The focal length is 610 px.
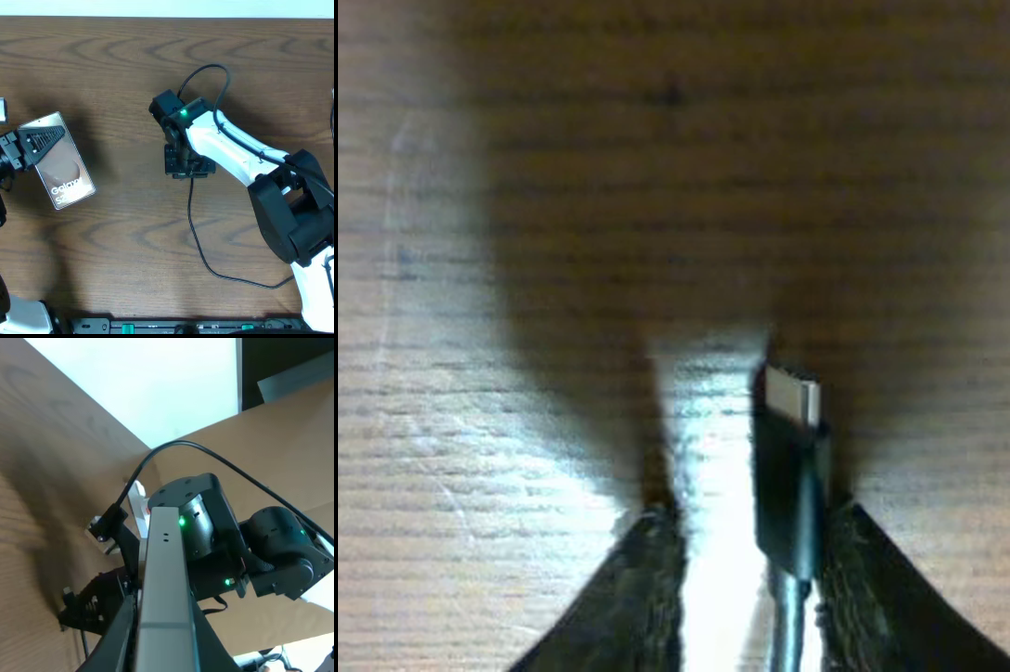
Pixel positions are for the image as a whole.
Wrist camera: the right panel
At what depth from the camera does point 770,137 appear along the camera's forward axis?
6.7 centimetres

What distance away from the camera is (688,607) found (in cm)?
10.4

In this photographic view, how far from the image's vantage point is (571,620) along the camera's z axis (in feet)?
0.215

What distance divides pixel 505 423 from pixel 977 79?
2.89 inches

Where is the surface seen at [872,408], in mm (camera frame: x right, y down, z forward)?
(28, 10, 83)

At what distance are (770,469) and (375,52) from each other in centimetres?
6.9

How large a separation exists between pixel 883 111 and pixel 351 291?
2.66 inches

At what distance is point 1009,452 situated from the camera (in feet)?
0.280

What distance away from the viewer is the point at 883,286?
7.4cm

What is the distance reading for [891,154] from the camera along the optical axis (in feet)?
0.218

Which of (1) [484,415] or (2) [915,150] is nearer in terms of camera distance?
(2) [915,150]

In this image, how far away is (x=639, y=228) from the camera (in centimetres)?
7.3

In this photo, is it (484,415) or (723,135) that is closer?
(723,135)

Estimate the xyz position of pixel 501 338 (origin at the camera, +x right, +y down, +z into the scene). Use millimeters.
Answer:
(-22, 0, 81)

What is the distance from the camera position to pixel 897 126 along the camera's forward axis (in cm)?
6.5

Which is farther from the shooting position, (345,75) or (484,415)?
(484,415)
